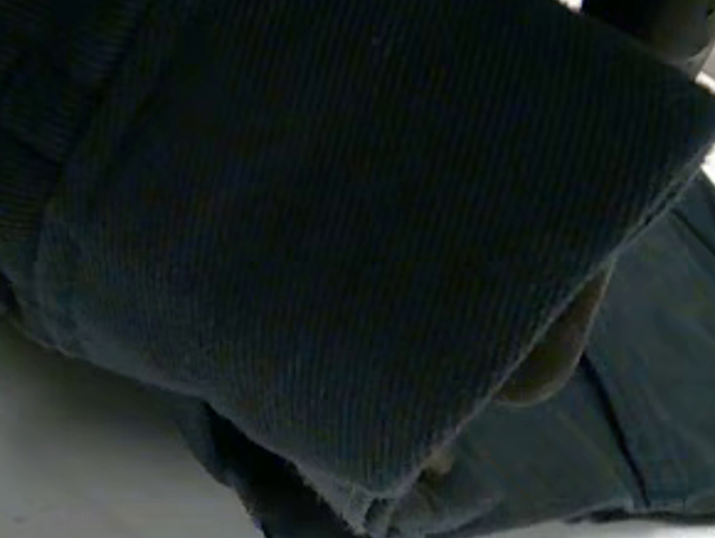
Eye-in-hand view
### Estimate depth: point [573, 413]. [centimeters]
26.0 cm

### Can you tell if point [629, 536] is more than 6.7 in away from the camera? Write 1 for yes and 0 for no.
1

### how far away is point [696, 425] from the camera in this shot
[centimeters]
27.7 cm

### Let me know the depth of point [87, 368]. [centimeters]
19.6 cm

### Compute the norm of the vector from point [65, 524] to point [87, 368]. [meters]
0.038 m

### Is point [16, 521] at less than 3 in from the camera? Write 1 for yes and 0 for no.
0

